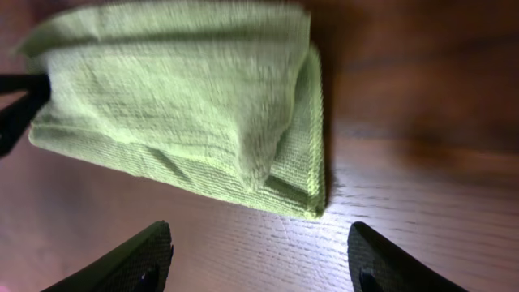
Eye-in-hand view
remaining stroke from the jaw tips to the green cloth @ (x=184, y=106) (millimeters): 68
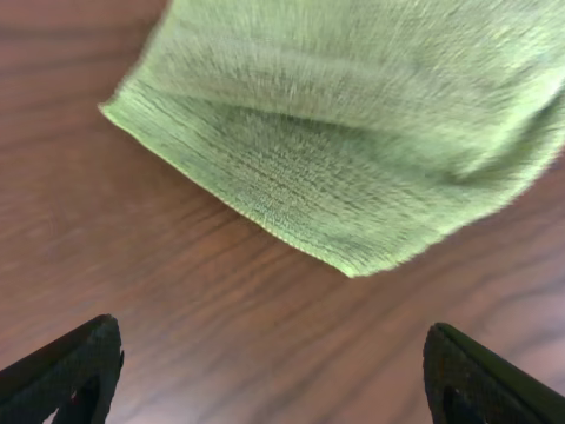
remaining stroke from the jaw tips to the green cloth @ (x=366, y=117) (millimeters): 97
